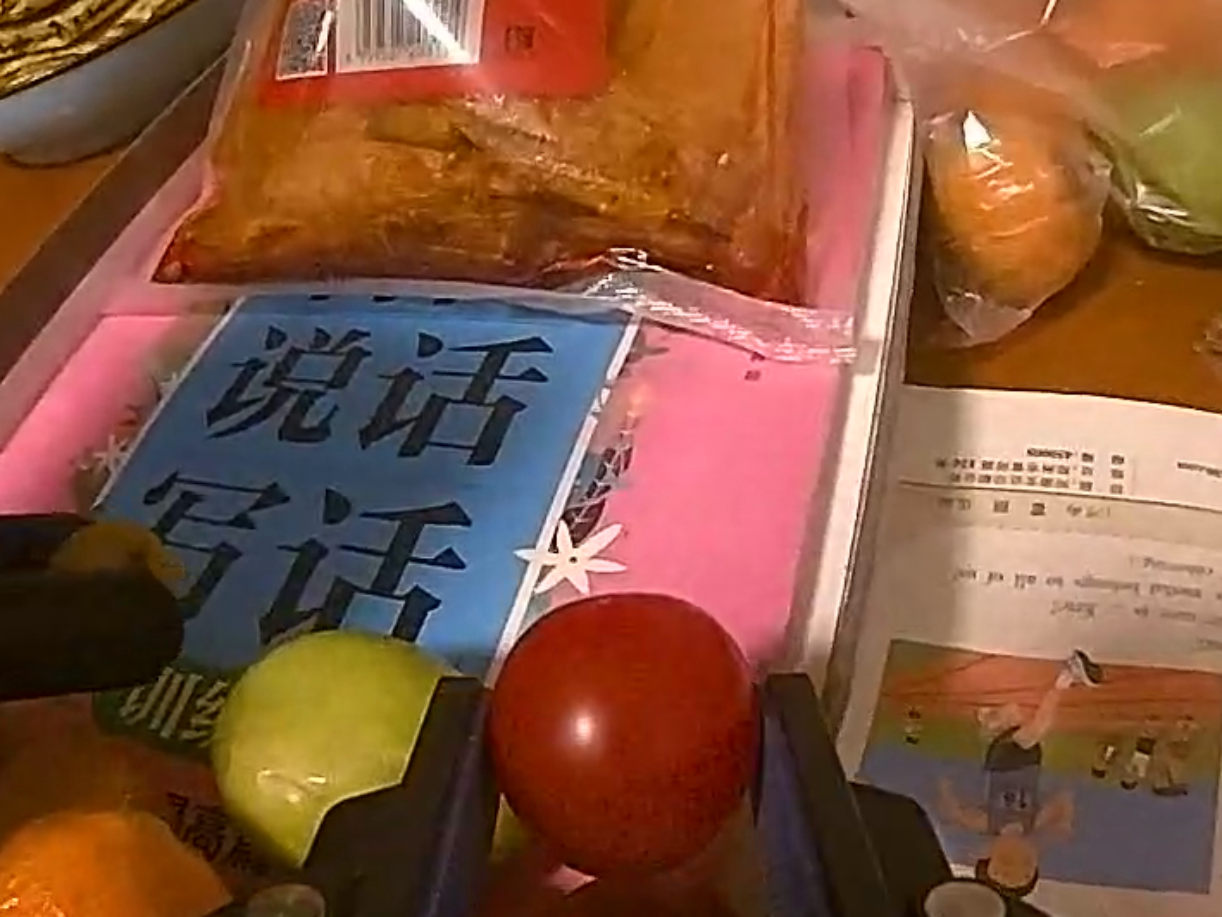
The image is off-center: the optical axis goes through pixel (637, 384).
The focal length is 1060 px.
pos of the apple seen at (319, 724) relative to cam, x right, y down, z forward, in mm
(-42, 39, 135)
